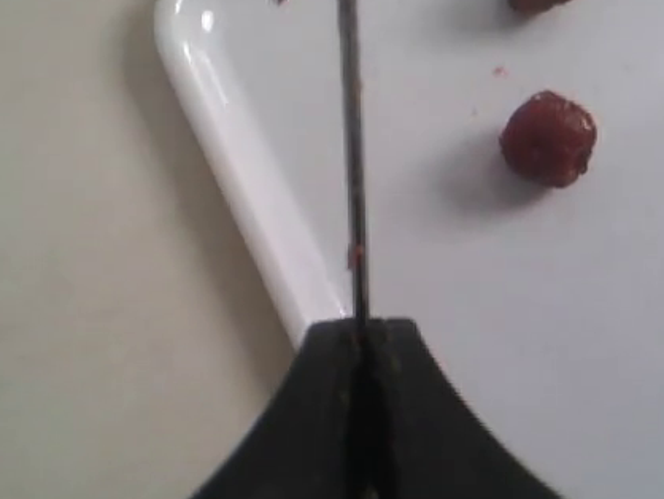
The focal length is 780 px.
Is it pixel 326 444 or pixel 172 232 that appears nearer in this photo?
pixel 326 444

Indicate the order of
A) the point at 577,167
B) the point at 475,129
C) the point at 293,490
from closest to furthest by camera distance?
the point at 293,490 → the point at 577,167 → the point at 475,129

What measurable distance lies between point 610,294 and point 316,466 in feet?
0.562

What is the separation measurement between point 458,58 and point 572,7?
0.043 meters

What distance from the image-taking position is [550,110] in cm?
21.6

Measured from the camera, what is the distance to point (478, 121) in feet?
0.793

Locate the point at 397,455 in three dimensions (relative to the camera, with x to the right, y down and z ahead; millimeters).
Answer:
(7, 21, 82)

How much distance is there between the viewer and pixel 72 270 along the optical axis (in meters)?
0.233

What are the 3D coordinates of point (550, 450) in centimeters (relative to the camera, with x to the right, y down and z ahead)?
(6.0, 5.5, 22.1)

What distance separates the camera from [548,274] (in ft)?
0.759

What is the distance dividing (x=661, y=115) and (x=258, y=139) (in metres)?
0.127

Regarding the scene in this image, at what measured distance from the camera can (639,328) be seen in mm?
228

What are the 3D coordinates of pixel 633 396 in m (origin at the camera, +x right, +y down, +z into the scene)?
(0.084, 0.041, 0.224)

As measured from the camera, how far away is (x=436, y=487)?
76 millimetres

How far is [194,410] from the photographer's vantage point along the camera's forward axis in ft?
0.737

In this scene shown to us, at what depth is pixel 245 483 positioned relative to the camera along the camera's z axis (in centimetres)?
7.7

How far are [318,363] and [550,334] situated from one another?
14.2 centimetres

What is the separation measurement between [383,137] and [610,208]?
0.237 ft

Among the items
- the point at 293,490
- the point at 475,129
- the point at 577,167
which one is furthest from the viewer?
the point at 475,129

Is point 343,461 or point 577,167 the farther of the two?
point 577,167

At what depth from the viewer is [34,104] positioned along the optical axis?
0.245 meters

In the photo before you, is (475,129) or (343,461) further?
(475,129)

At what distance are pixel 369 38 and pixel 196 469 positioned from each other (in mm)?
139
